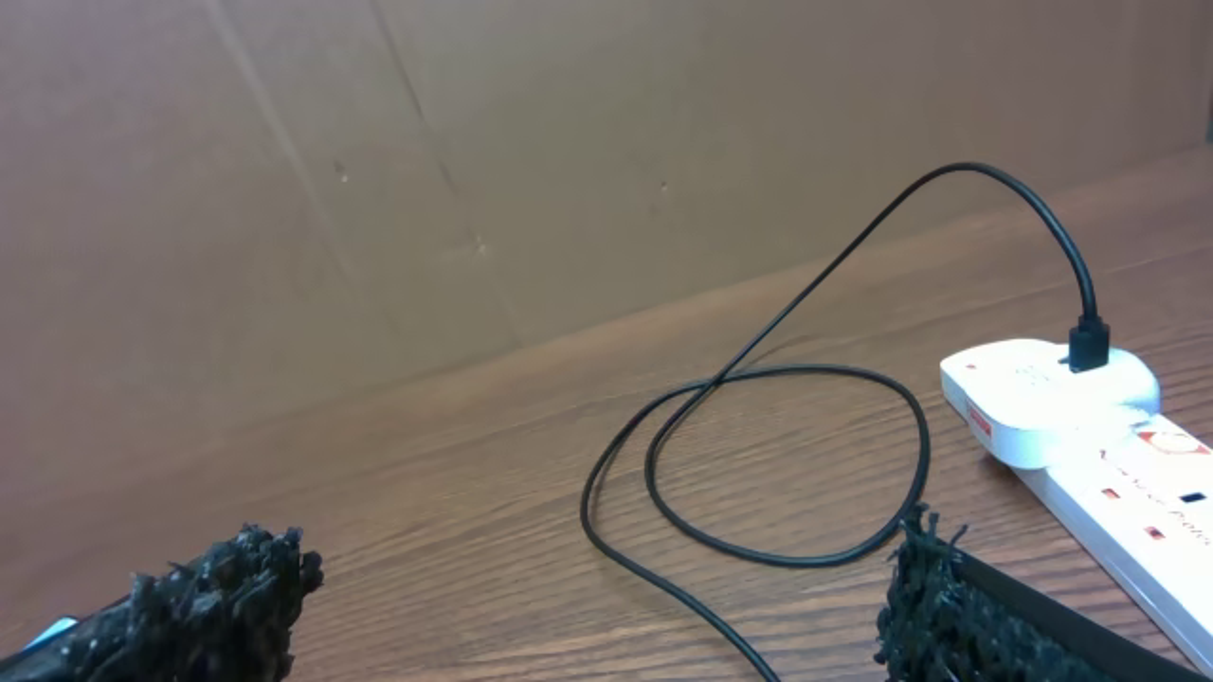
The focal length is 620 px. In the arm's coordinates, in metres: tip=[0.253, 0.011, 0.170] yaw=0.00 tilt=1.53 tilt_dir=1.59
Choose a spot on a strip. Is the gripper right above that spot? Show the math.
Strip: at (1134, 504)
Where the gripper would land: below the image
Error right in the image ≈ 0.173 m
Error up in the image ≈ 0.124 m
Image right, in the arm's axes = (cos(yaw), sin(yaw)) = (cos(0.00), sin(0.00)) = (1.000, 0.000)
Image up, in the arm's axes = (-sin(yaw), cos(yaw)) = (0.000, 1.000)
Move = error right · image right + error up · image up = 0.173 · (1.000, 0.000) + 0.124 · (0.000, 1.000) = (0.173, 0.124) m
New position = tip + move = (0.253, 0.011) + (0.173, 0.124) = (0.426, 0.135) m
Distance to move = √(0.173² + 0.124²) = 0.213 m
Lined up (within 0.02 m)? 0.213 ≥ 0.02, so no
